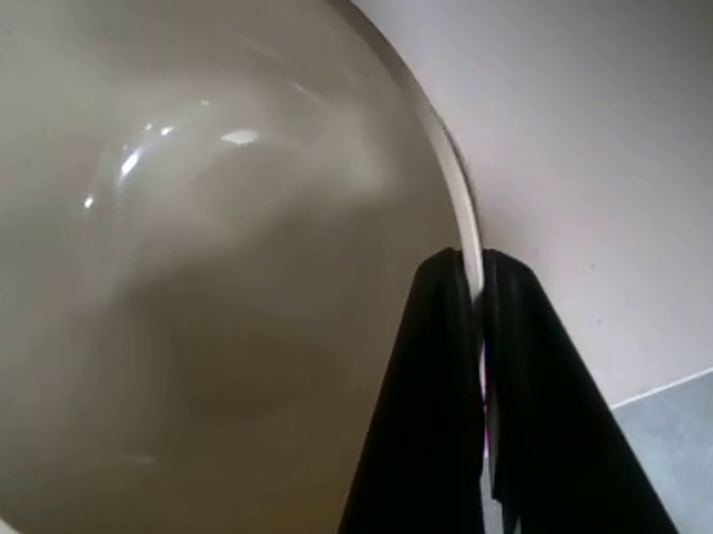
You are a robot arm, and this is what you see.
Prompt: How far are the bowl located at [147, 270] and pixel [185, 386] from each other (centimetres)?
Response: ~3.6 centimetres

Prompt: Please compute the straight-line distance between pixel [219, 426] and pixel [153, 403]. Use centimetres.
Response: ~2.0 centimetres

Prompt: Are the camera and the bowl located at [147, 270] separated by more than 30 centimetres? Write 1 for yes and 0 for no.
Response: 0

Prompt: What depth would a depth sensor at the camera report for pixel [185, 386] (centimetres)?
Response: ~18.6 centimetres

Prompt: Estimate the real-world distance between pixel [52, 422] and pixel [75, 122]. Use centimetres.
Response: ~8.0 centimetres

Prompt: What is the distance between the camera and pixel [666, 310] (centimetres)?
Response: ~17.7 centimetres

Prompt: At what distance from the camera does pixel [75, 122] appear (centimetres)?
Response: ~17.6 centimetres

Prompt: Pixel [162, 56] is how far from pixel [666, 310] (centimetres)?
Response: ~15.9 centimetres

